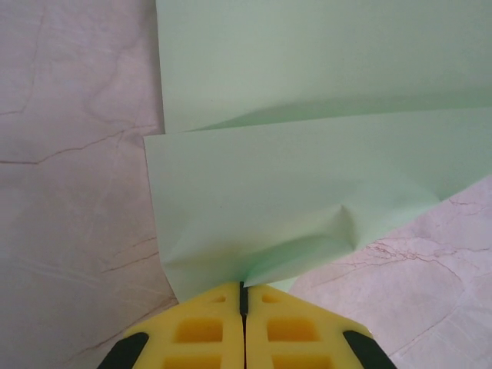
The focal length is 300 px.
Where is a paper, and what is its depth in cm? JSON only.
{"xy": [258, 204], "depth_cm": 10.0}
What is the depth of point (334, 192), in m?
0.113
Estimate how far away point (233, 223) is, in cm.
9.6
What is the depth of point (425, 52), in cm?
12.8
